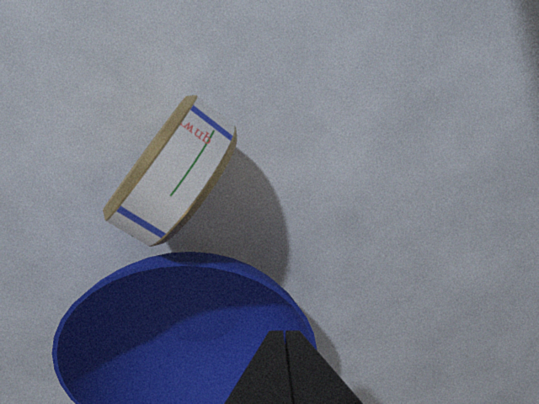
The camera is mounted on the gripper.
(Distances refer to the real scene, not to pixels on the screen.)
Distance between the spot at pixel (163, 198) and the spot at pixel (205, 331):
188 millimeters
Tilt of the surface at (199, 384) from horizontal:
46°
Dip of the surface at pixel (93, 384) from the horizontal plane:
65°
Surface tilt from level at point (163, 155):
30°
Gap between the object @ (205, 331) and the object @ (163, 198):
14 millimeters
